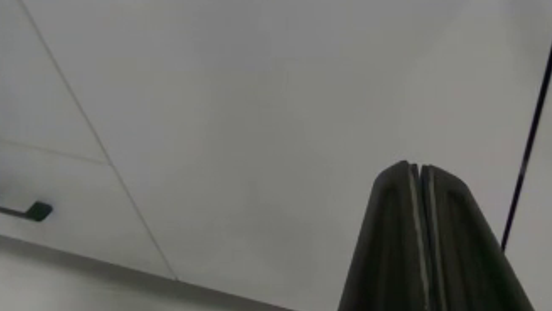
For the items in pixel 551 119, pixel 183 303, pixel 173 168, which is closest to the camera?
pixel 551 119

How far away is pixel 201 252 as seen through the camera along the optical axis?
0.68 m

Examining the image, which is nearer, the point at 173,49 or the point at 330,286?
the point at 173,49

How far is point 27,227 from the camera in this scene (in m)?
0.80

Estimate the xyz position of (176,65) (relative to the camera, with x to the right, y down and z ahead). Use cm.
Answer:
(-7.4, -6.9, 46.2)

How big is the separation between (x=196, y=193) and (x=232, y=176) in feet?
0.19

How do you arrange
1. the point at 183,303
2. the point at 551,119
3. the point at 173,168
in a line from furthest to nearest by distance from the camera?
the point at 183,303 > the point at 173,168 > the point at 551,119

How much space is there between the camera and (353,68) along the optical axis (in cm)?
39.6

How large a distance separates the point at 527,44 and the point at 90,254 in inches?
25.59

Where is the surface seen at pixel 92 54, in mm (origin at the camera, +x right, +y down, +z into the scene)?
(-145, -80, 492)

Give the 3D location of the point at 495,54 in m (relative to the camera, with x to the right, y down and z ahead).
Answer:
(0.142, -0.065, 0.345)

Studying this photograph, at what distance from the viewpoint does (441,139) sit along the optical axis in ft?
1.35

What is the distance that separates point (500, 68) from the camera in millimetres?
350

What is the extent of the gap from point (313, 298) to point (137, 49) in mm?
356

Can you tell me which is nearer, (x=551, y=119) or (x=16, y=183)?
(x=551, y=119)

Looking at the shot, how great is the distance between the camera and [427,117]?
0.40 meters

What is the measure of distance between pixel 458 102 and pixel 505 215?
12.5 centimetres

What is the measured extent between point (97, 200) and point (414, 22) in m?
0.45

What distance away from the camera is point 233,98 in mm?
465

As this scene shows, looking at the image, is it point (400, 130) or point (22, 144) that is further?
point (22, 144)

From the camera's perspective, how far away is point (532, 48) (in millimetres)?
331

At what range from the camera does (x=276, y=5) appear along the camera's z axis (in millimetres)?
385
